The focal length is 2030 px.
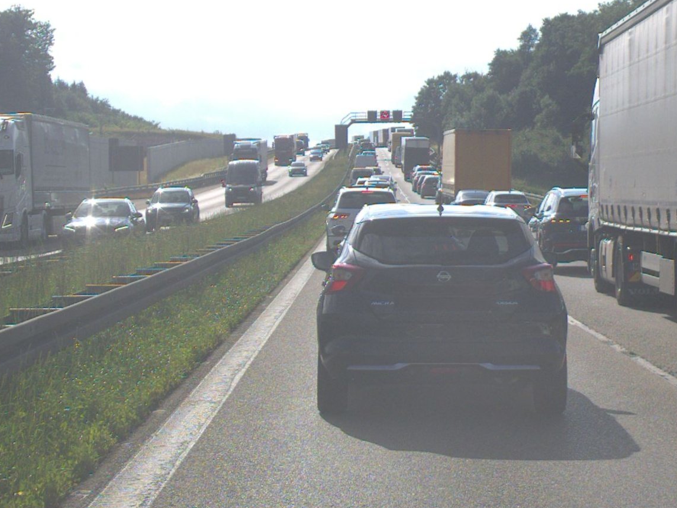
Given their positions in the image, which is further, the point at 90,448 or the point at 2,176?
the point at 2,176

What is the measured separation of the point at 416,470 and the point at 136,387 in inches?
125

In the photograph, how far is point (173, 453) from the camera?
1203 centimetres

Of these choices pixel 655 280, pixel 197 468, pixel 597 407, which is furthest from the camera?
pixel 655 280

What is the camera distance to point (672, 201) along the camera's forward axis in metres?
24.4

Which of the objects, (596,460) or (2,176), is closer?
(596,460)

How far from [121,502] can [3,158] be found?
53616mm

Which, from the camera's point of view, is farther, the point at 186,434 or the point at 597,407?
the point at 597,407

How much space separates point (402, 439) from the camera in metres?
12.8

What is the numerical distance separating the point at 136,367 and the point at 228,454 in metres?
2.47

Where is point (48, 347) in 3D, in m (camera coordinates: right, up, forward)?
(-1.85, -0.60, 13.03)

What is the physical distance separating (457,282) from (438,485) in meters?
2.86

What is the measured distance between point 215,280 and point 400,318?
40.0 feet

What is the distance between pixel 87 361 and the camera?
45.3 feet

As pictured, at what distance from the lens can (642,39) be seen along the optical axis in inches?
1096

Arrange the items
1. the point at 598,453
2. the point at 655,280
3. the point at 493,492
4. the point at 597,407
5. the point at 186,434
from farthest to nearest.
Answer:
the point at 655,280, the point at 597,407, the point at 186,434, the point at 598,453, the point at 493,492

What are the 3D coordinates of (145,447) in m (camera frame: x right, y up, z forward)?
(-1.18, -1.17, 12.41)

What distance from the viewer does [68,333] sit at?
1391 cm

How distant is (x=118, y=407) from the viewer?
12960mm

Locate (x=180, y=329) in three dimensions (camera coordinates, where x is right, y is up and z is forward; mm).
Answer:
(-1434, -678, 18418)

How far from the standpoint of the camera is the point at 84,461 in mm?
11247

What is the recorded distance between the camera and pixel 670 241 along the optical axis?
85.9 feet

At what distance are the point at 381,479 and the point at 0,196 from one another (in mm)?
51023
